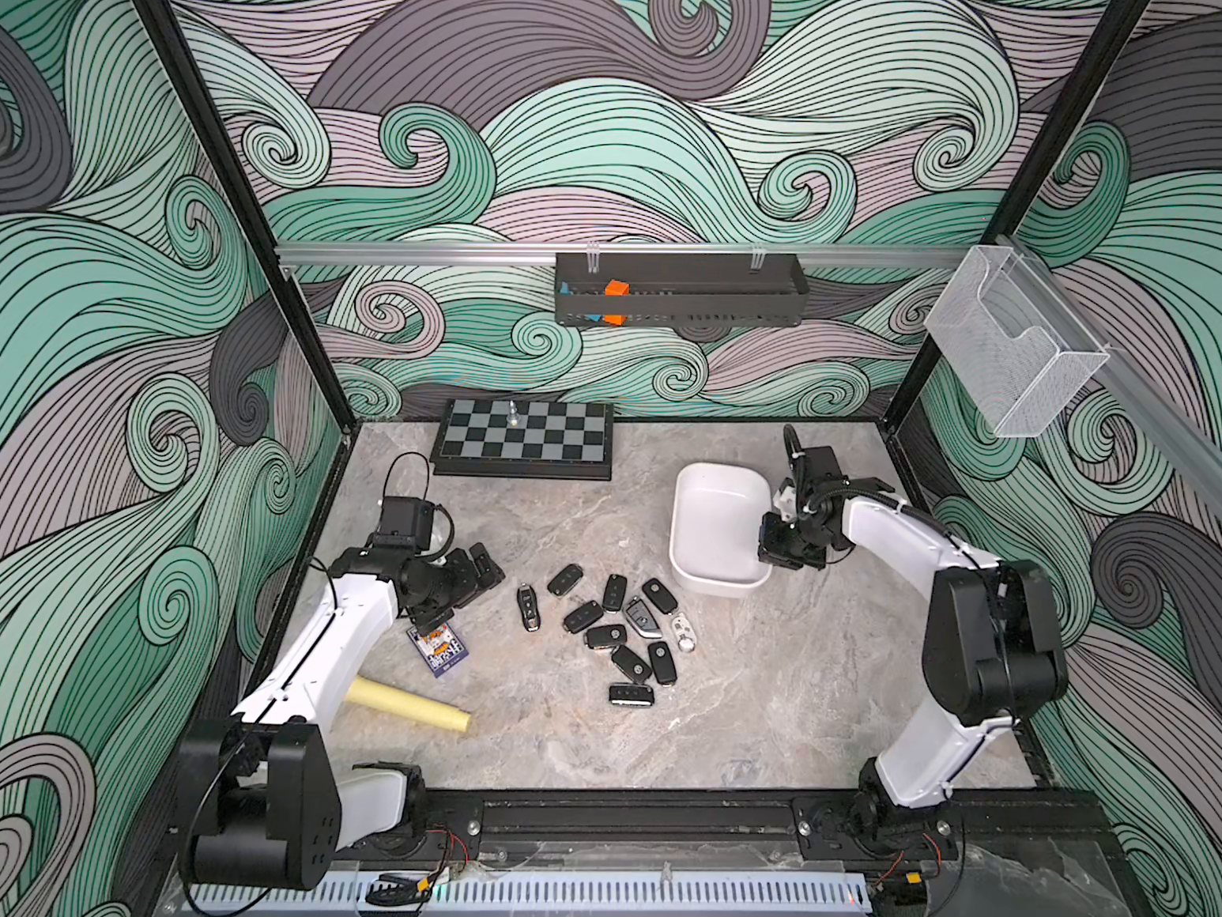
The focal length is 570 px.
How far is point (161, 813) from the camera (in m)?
0.746
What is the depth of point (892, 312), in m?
1.088
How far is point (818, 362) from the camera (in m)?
1.163
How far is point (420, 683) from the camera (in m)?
0.877
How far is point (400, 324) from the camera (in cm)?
110.1
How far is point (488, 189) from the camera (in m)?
0.905
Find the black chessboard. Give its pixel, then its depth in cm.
(549, 439), 115.5 cm
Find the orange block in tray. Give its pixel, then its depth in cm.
(613, 287), 88.4 cm
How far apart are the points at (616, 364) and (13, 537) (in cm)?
90.9
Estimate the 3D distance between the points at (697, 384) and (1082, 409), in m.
0.628
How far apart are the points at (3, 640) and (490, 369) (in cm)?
83.7
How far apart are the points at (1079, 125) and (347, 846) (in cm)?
125.2
